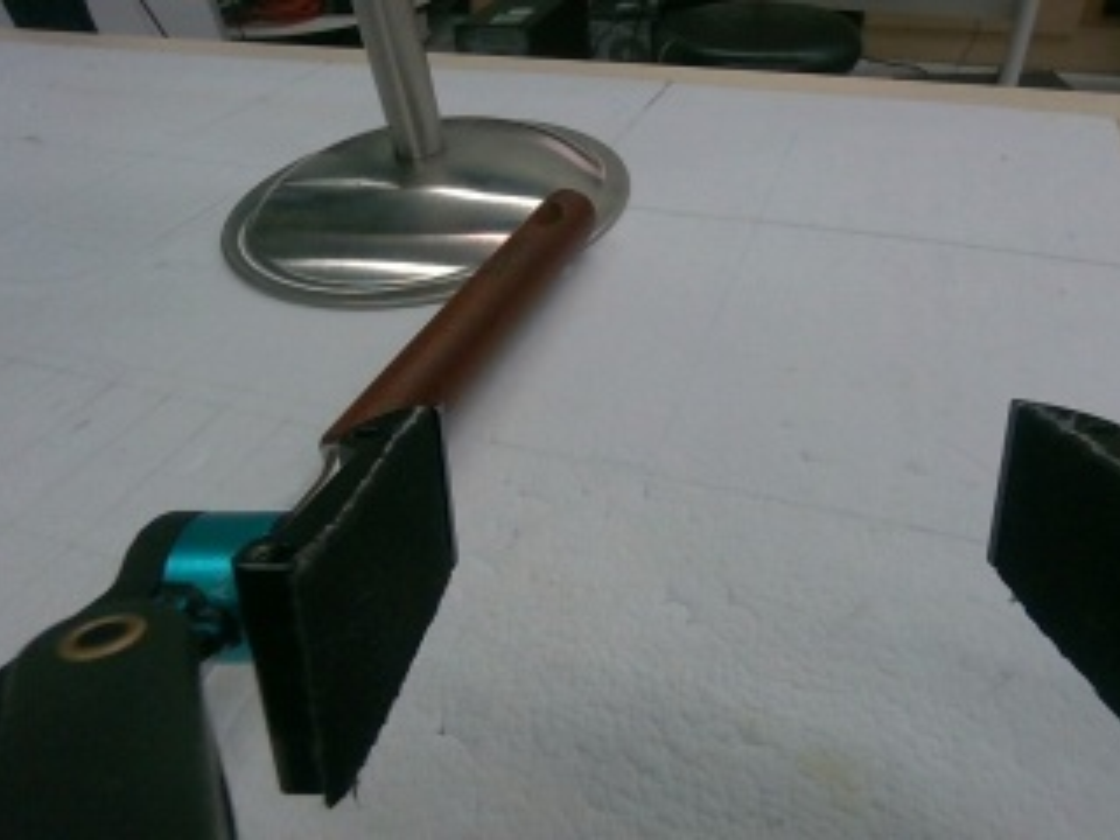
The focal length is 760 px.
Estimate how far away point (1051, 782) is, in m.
0.120
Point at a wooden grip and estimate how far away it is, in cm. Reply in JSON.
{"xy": [435, 365], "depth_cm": 18.0}
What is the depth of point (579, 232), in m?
0.236
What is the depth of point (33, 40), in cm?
51.7
